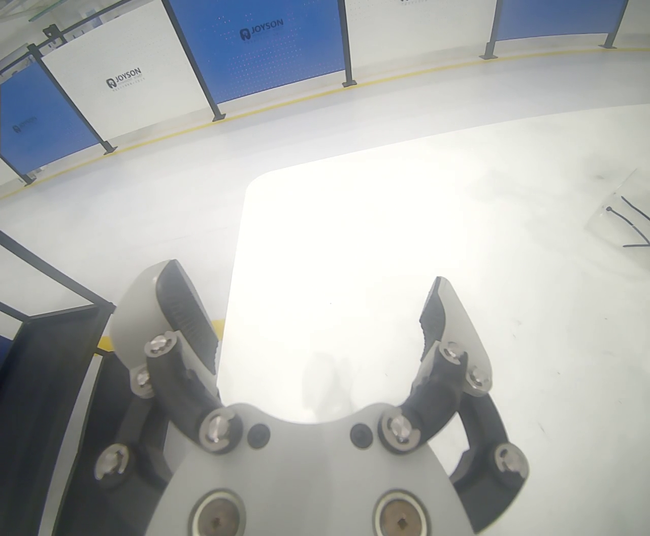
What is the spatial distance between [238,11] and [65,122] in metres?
2.31

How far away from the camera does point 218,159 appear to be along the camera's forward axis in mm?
2113

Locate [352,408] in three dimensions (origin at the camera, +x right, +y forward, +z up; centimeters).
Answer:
(3.2, 21.1, -12.4)

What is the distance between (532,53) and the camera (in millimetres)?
2210

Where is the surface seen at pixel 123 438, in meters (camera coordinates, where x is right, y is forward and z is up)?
(-0.055, 0.065, -0.049)

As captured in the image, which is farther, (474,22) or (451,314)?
(474,22)

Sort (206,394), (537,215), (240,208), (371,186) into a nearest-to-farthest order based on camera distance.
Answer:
(206,394)
(537,215)
(371,186)
(240,208)

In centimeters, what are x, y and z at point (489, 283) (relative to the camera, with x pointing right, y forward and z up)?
(18.3, 25.1, -1.7)

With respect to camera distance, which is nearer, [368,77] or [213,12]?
[213,12]

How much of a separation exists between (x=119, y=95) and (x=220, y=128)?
111.9cm

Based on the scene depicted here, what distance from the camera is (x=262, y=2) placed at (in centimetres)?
191.6

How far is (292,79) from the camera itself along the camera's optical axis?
8.045ft

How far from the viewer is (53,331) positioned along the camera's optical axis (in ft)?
2.29

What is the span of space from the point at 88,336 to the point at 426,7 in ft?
11.06

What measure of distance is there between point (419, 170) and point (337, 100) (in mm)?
2446

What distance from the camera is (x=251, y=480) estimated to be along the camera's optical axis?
53mm

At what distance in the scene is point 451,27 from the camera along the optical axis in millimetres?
2150

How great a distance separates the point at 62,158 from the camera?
112.89 inches

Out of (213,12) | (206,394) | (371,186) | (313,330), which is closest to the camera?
(206,394)

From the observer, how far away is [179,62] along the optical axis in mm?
2211

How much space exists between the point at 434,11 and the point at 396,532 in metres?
3.33

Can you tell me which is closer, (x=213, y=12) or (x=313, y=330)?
(x=313, y=330)

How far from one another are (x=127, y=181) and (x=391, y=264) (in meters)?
2.85
